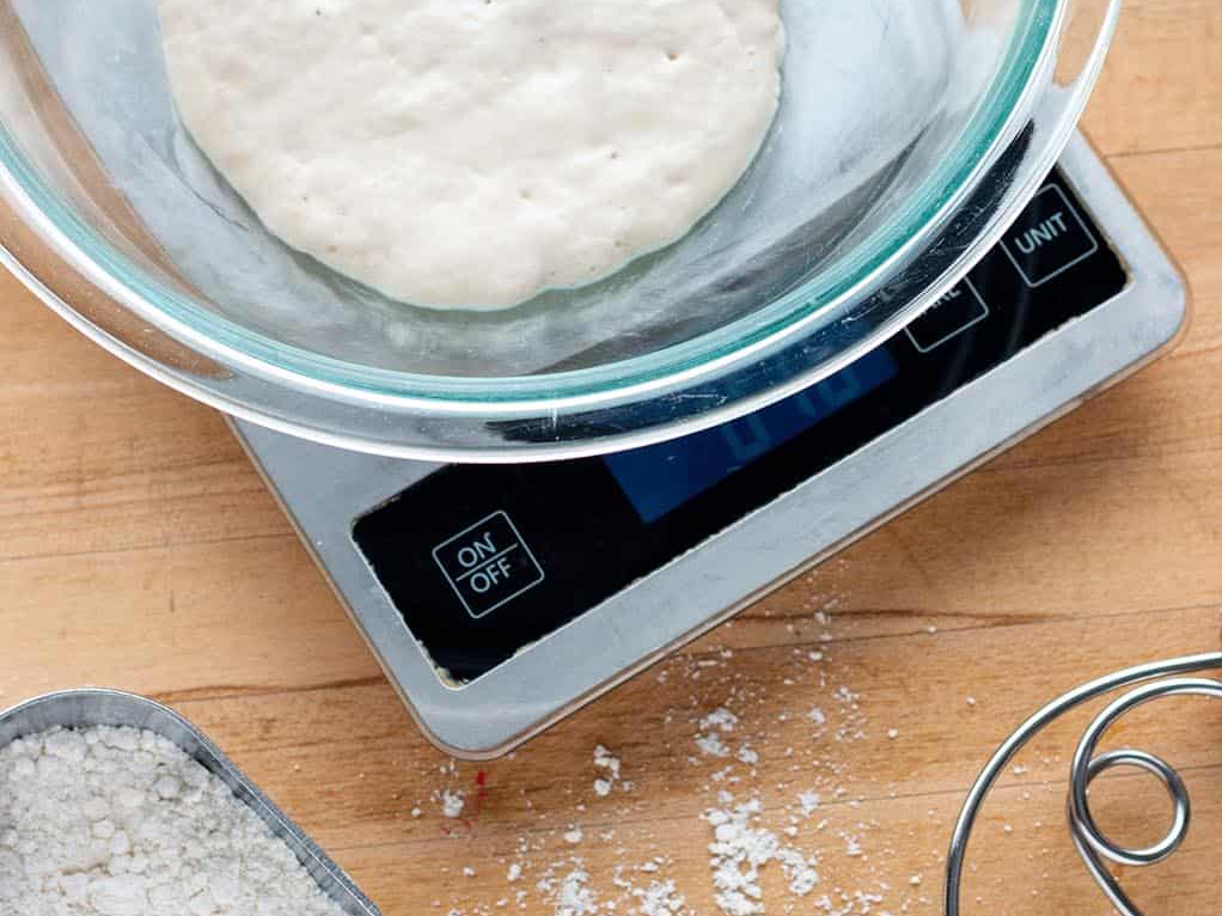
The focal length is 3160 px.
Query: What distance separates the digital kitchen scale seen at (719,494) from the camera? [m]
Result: ~0.573 metres
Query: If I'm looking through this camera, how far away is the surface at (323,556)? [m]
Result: ~0.568 metres
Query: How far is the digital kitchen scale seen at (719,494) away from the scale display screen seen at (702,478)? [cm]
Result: ~0.4 centimetres
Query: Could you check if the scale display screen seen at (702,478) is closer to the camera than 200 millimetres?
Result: nope
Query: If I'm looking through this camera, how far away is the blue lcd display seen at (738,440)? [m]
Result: ~0.574 metres
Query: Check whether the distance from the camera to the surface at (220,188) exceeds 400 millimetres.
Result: yep
